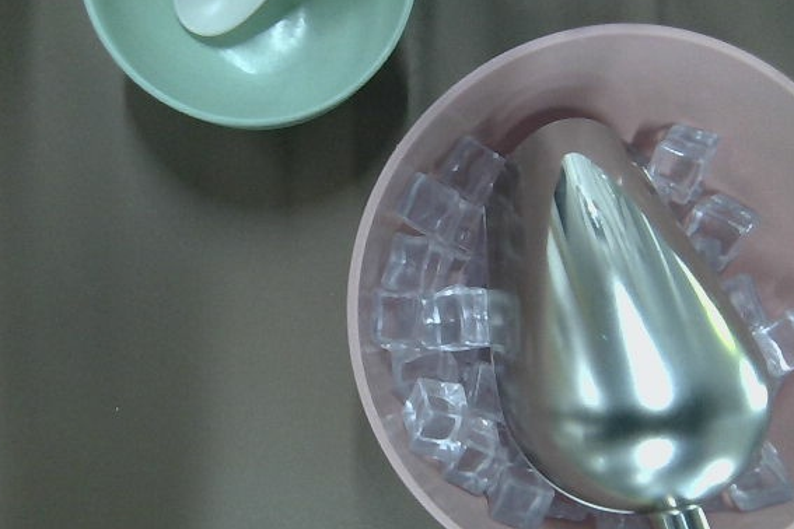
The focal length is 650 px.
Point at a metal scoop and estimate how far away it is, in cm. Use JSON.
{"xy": [640, 412], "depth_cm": 22.0}
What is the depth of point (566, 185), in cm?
24.8
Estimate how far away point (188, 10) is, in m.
0.306
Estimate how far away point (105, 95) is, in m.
0.313
